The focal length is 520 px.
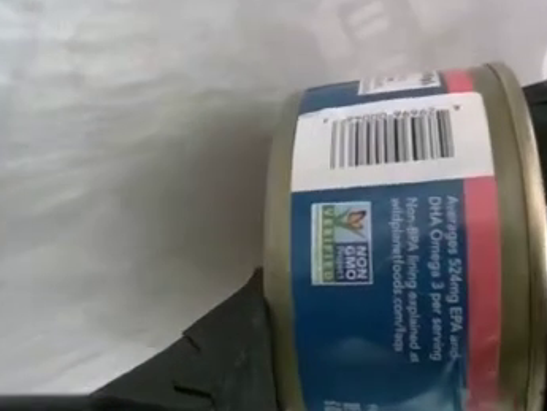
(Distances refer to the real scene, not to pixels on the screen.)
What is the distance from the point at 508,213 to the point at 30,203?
8.2 cm

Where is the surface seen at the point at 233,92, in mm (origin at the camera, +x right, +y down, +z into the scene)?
(-9, -27, 126)

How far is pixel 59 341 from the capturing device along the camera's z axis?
0.105 meters

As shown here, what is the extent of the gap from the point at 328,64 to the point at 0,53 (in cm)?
8.7

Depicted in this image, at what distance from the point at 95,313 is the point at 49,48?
0.169 ft

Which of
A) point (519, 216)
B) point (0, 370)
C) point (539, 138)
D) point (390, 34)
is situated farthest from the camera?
point (390, 34)

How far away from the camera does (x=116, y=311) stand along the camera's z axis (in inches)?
4.43

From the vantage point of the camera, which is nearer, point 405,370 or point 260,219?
point 405,370

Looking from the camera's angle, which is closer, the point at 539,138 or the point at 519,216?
the point at 519,216

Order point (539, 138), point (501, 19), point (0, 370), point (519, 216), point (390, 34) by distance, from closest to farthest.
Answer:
1. point (519, 216)
2. point (0, 370)
3. point (539, 138)
4. point (390, 34)
5. point (501, 19)

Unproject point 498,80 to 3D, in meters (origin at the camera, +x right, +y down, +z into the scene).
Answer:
(0.041, -0.023, 0.089)

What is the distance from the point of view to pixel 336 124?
0.092 m

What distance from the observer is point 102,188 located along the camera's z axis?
0.349ft

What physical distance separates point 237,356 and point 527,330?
0.142 ft

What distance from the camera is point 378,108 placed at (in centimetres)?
9.2

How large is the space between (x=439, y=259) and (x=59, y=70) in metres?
0.074

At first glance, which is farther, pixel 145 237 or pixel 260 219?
pixel 260 219

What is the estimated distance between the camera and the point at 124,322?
11.5 cm

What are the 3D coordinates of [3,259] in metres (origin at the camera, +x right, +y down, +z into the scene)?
(-0.046, 0.009, 0.095)

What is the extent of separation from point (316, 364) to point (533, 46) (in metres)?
0.267

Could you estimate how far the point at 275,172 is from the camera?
9.0 cm

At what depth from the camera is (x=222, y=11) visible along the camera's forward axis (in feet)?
0.393

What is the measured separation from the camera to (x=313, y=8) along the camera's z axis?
14.1 centimetres
